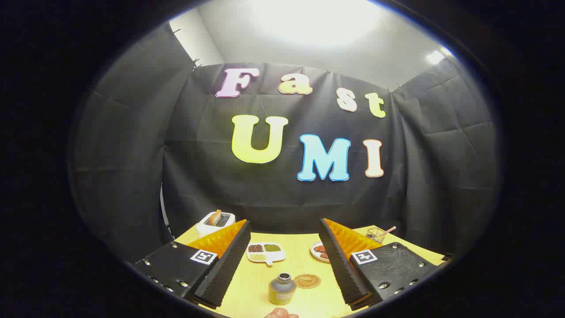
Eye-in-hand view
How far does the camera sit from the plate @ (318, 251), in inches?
19.1

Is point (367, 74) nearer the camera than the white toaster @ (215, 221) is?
no

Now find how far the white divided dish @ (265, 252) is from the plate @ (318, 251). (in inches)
8.5

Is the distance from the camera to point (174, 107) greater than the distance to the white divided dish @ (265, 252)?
yes

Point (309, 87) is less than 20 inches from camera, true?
no

